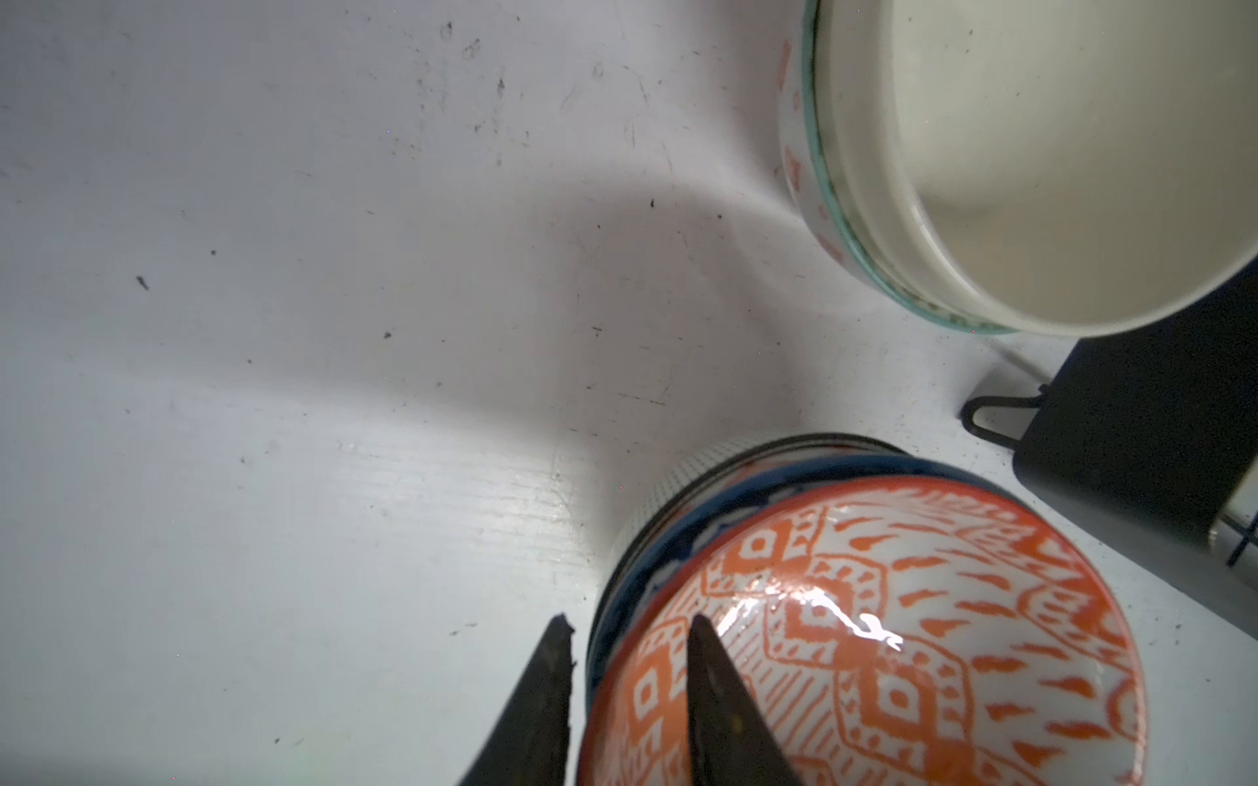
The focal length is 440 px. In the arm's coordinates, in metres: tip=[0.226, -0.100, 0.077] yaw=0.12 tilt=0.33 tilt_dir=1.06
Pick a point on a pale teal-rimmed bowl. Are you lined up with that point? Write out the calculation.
Pale teal-rimmed bowl: pixel (827, 224)
Where the gripper would land: (584, 492)
Offset right in the picture ≈ 0.052 m
Offset up in the picture ≈ 0.081 m
Picture right, in the arm's axes = (cos(yaw), sin(yaw)) = (cos(0.12), sin(0.12)) = (0.993, 0.120)
Picture up, in the arm's axes = (-sin(yaw), cos(yaw)) = (-0.120, 0.993)
Move = offset right · picture right + offset up · picture up = 0.052 · (0.993, 0.120) + 0.081 · (-0.120, 0.993) = (0.042, 0.087) m
Target = tip + move = (0.226, -0.100) + (0.042, 0.087) = (0.268, -0.013) m
Length of the move = √(0.042² + 0.087²) = 0.097 m
Lined up (within 0.02 m)? 0.097 ≥ 0.02, so no
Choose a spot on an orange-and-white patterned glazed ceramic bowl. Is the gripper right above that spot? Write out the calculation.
Orange-and-white patterned glazed ceramic bowl: pixel (885, 647)
Where the gripper would land: (584, 492)
Offset right in the picture ≈ 0.073 m
Offset up in the picture ≈ -0.021 m
Picture right, in the arm's axes = (cos(yaw), sin(yaw)) = (cos(0.12), sin(0.12)) = (0.993, 0.120)
Picture up, in the arm's axes = (-sin(yaw), cos(yaw)) = (-0.120, 0.993)
Move = offset right · picture right + offset up · picture up = 0.073 · (0.993, 0.120) + (-0.021) · (-0.120, 0.993) = (0.075, -0.012) m
Target = tip + move = (0.226, -0.100) + (0.075, -0.012) = (0.301, -0.112) m
Length of the move = √(0.075² + (-0.012)²) = 0.076 m
Lined up (within 0.02 m)? 0.076 ≥ 0.02, so no
